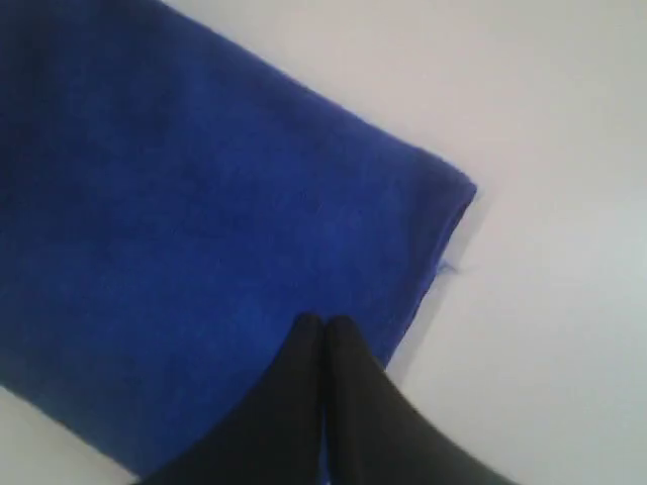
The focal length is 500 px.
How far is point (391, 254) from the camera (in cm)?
21.3
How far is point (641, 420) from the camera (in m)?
0.211
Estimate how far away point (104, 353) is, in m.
0.197
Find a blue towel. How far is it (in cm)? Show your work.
Position in the image: (192, 201)
Opposite edges: (60, 421), (261, 60)
Apparent span = √((261 − 60)² + (421 − 60)²) = 413 px
Actual span ≈ 17.3 cm
Distance = focal length × actual span ÷ apparent span = 500 × 17.3 ÷ 413 = 20.9 cm
